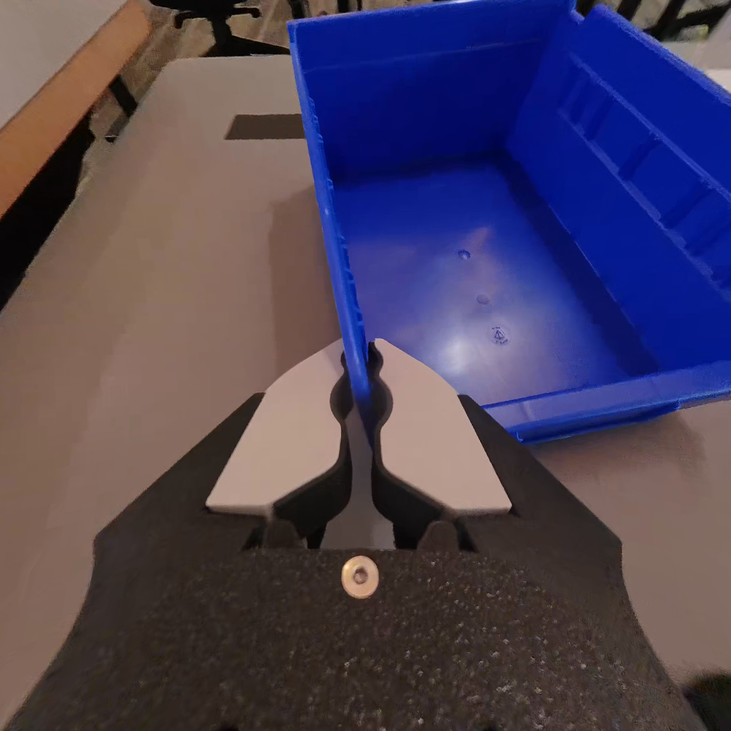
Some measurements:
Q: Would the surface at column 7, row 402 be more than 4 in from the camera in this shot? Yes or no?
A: yes
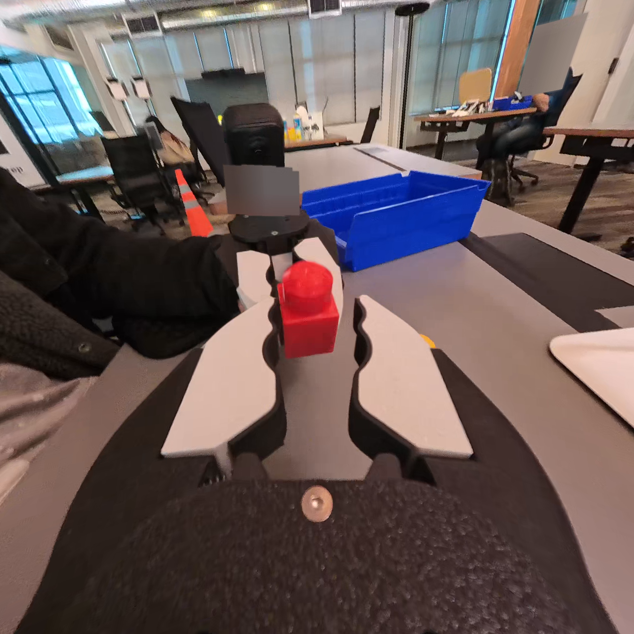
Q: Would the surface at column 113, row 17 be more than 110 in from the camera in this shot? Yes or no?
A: yes
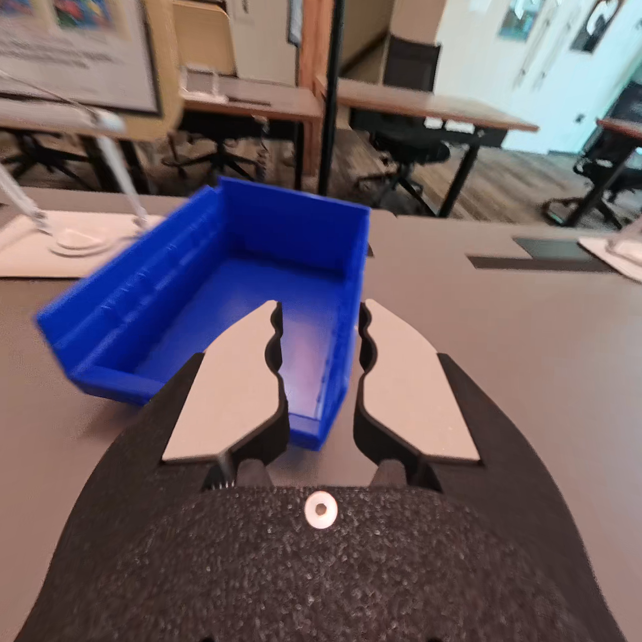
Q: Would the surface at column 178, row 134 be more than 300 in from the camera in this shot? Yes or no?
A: no
